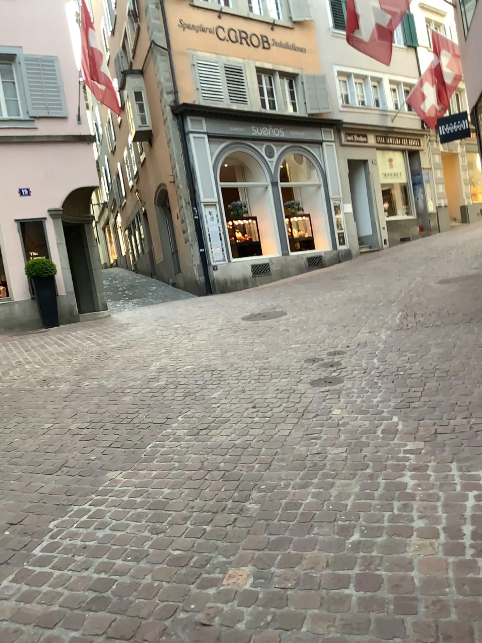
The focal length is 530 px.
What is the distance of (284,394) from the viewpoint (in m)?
4.34

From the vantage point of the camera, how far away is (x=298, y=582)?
1.99 m

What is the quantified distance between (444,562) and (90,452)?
2.48 m

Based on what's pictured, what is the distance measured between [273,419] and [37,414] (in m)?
2.20

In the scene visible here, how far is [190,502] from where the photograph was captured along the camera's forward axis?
2.78 metres

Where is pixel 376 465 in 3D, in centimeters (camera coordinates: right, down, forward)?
(72, 79, 281)

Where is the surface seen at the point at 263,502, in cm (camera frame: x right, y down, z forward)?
(12, 93, 265)

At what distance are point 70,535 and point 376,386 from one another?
2457 millimetres

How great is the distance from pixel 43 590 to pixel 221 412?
207 cm

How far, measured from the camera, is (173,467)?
324 centimetres

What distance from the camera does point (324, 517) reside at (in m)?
2.40

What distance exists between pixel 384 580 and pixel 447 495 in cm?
65

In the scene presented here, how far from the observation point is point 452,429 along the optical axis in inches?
121

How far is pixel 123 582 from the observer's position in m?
2.20

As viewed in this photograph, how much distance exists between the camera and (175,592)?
208 centimetres

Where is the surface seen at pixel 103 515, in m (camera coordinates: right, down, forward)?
(-0.71, 1.05, 2.79)

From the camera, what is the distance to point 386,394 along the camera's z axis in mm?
3900
